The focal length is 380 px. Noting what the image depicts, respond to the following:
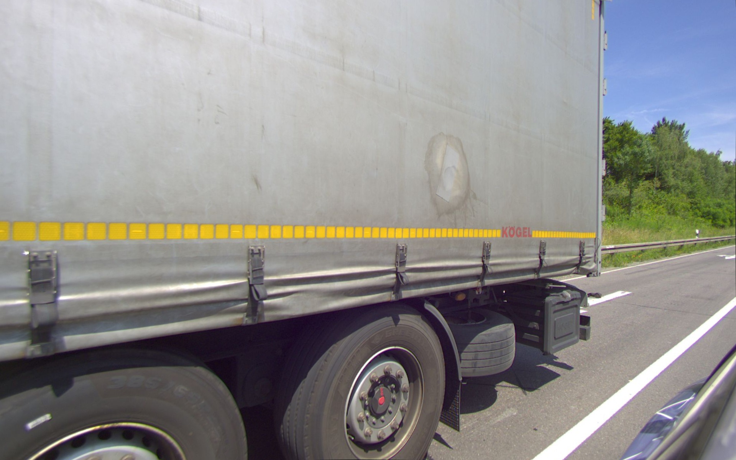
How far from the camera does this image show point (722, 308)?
698 cm

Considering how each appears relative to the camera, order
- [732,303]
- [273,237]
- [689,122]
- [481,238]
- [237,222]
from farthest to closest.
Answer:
[689,122]
[732,303]
[481,238]
[273,237]
[237,222]

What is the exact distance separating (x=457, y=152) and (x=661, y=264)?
17.2 meters

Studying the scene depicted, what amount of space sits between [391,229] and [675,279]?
41.7ft

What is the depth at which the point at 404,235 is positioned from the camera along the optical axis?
2.22 meters

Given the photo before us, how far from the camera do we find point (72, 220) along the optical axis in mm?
1122

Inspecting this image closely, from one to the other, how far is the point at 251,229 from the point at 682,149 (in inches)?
3133

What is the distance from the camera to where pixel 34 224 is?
1071mm

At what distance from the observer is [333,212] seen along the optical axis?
1.54 metres

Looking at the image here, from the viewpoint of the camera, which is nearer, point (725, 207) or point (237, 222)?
point (237, 222)

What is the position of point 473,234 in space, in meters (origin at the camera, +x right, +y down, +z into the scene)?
(0.79, 0.06, 2.71)

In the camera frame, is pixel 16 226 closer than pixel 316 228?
Yes

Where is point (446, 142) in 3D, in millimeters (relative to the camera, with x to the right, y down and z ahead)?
(432, -418, 1984)

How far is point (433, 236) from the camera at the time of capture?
2316mm

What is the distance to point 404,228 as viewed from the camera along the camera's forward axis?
2146 mm

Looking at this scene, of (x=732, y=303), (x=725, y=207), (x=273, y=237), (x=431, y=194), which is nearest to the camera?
(x=273, y=237)

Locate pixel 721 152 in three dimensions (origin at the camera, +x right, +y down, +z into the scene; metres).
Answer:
(73.89, -14.50, 78.49)

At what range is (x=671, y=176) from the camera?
54198mm

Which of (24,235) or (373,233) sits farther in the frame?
(373,233)

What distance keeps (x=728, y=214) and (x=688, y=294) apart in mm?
68286

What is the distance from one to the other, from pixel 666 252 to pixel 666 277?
35.2 ft

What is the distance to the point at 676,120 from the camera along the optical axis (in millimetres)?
66764

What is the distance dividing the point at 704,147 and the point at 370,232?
331 feet
